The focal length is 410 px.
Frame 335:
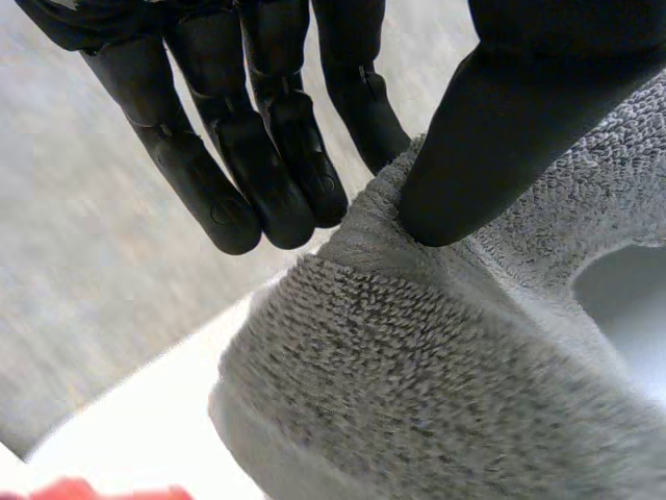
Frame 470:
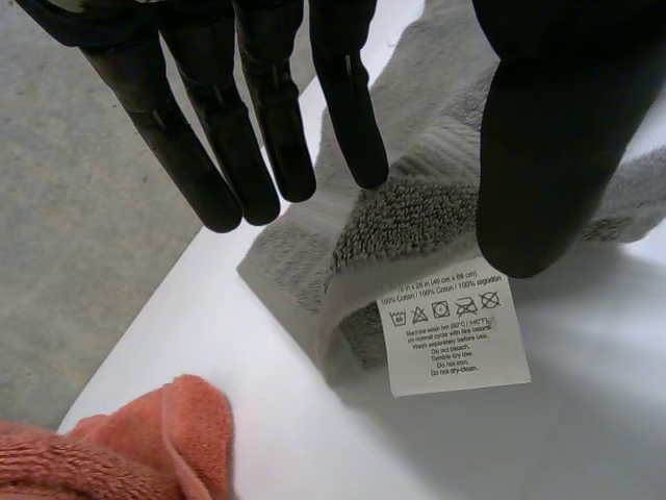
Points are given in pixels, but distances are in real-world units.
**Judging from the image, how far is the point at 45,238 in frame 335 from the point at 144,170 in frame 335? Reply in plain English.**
Roughly 14.1 cm in a straight line.

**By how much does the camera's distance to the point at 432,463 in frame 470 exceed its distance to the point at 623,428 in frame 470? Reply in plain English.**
3.4 cm more distance.

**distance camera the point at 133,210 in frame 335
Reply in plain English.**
Maybe 51.9 cm.

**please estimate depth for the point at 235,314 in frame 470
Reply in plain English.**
Its depth is about 34.7 cm.

